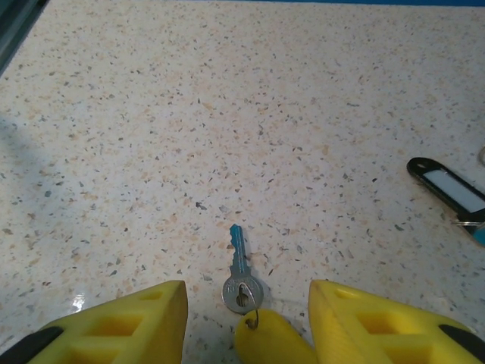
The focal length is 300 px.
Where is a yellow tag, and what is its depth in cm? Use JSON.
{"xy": [273, 343], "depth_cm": 11.0}
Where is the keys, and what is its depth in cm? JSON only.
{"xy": [240, 277], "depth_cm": 12.7}
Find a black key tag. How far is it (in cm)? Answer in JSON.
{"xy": [447, 185], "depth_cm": 15.8}
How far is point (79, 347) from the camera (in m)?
0.058
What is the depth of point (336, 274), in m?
0.131
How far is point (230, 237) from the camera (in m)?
0.138
